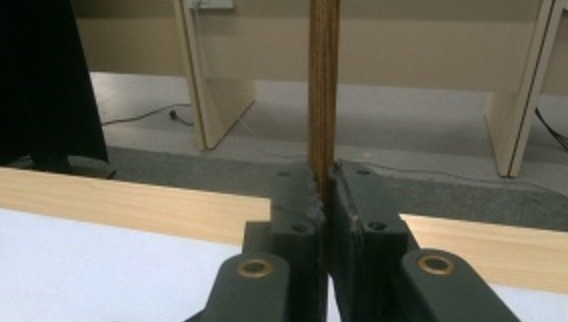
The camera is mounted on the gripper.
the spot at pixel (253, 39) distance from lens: 1.59 m.
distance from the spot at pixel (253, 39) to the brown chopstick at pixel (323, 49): 1.57 m.
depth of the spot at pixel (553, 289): 0.34 m.
